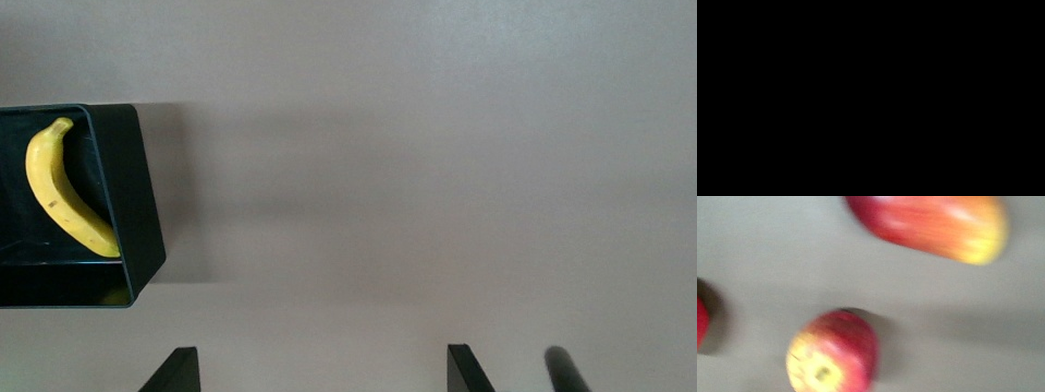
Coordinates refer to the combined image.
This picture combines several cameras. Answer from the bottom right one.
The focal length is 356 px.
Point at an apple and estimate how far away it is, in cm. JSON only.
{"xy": [831, 359], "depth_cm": 25.4}
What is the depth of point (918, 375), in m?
0.312
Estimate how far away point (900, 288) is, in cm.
29.5
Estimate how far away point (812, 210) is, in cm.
29.2
